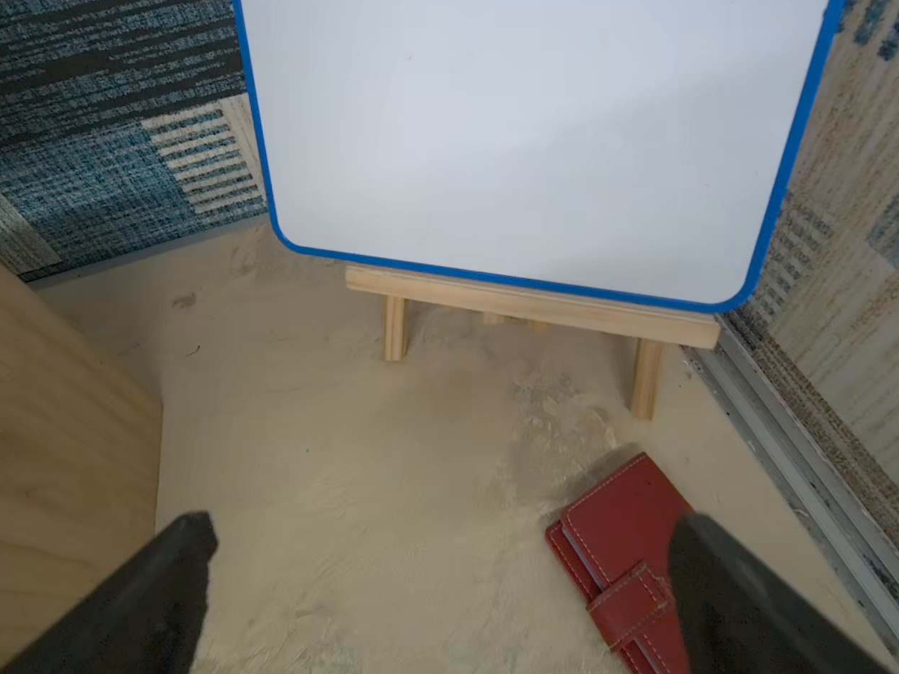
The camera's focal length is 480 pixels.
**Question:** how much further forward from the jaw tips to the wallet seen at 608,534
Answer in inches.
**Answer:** 4.7 inches

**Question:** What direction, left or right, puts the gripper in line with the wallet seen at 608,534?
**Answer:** Right

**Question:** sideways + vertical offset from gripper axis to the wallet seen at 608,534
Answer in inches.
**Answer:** 3.6 inches to the right, 6.2 inches down

